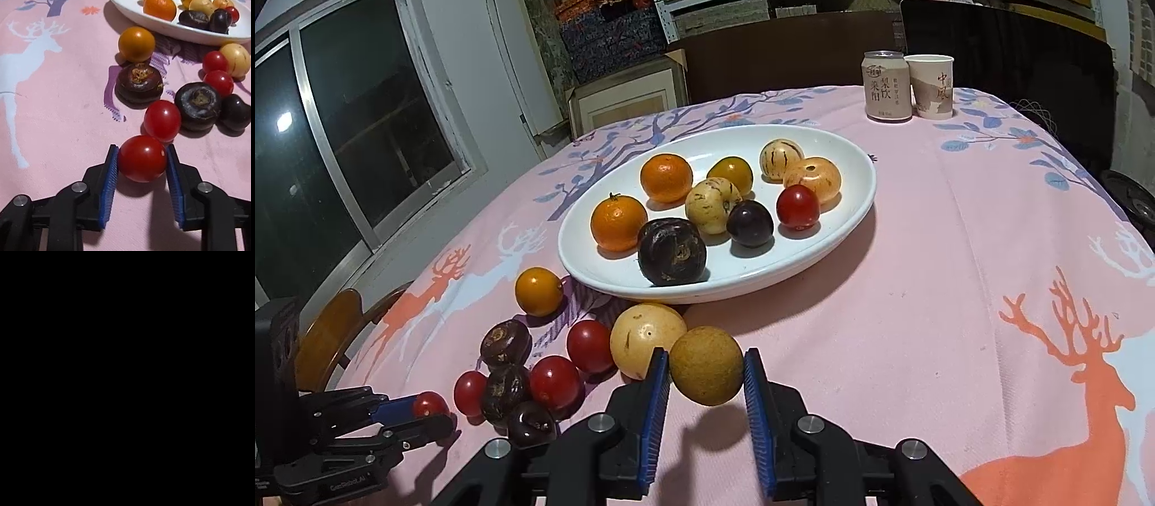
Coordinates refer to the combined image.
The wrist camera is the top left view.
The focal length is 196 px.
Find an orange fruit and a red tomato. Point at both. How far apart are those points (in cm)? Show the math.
Orange fruit: at (136, 44), depth ≈ 18.7 cm
Red tomato: at (142, 158), depth ≈ 10.4 cm
Gap in the image plane ≈ 8.8 cm
Depth gap = 18.7 - 10.4 = 8.3 cm
Distance = √(gap in the image plane² + depth gap²) = √(8.8² + 8.3²) = 12.1 cm
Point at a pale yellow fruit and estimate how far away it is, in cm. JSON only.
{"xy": [235, 59], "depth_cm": 19.6}
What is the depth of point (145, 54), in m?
0.195
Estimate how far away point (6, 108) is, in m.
0.142
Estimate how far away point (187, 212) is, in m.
0.065
